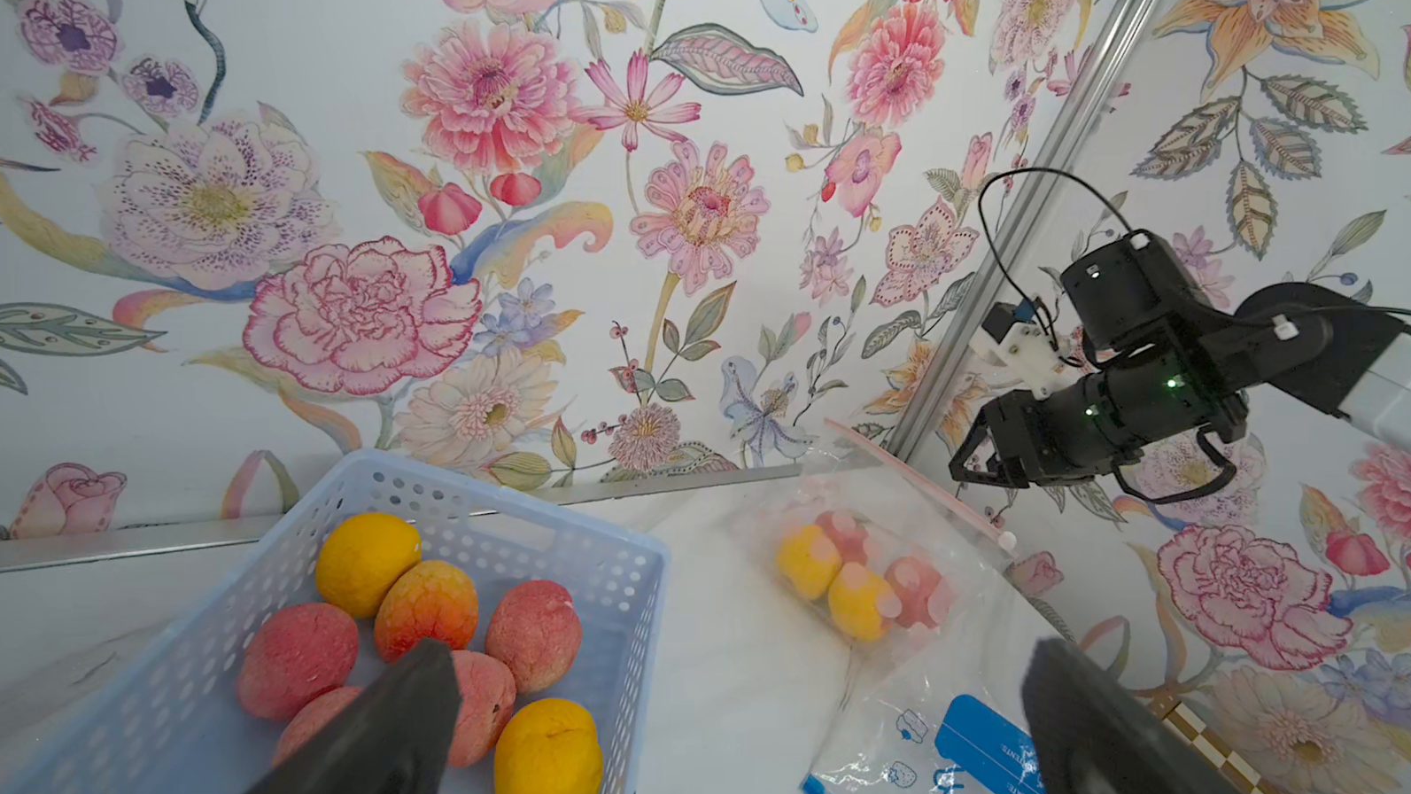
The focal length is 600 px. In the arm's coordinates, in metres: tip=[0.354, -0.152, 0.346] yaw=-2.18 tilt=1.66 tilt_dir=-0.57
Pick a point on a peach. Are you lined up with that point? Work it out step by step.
Peach: at (429, 608)
Where the gripper would land if lowered vertically: below the image
Gap right in the image ≈ -0.122 m
Gap up in the image ≈ 0.233 m
Image right, in the arm's axes = (cos(yaw), sin(yaw)) = (cos(-2.18), sin(-2.18)) = (-0.572, -0.820)
Image up, in the arm's axes = (-sin(yaw), cos(yaw)) = (0.820, -0.572)
Move = gap right * image right + gap up * image up = -0.122 * (-0.572, -0.820) + 0.233 * (0.820, -0.572) = (0.261, -0.033) m
New position = tip + move = (0.354, -0.152) + (0.261, -0.033) = (0.615, -0.185) m
Length of the move = sqrt(0.261^2 + (-0.033)^2) = 0.263 m
Lined up (within 0.02 m)? 0.263 >= 0.02, so no
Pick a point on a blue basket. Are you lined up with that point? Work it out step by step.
Blue basket: at (163, 752)
Where the gripper would land if lowered vertically: below the image
Gap right in the image ≈ -0.213 m
Gap up in the image ≈ 0.146 m
Image right, in the arm's axes = (cos(yaw), sin(yaw)) = (cos(-2.18), sin(-2.18)) = (-0.572, -0.820)
Image up, in the arm's axes = (-sin(yaw), cos(yaw)) = (0.820, -0.572)
Move = gap right * image right + gap up * image up = -0.213 * (-0.572, -0.820) + 0.146 * (0.820, -0.572) = (0.242, 0.091) m
New position = tip + move = (0.354, -0.152) + (0.242, 0.091) = (0.596, -0.061) m
Length of the move = sqrt(0.242^2 + 0.091^2) = 0.259 m
Lined up (within 0.02 m)? 0.259 >= 0.02, so no
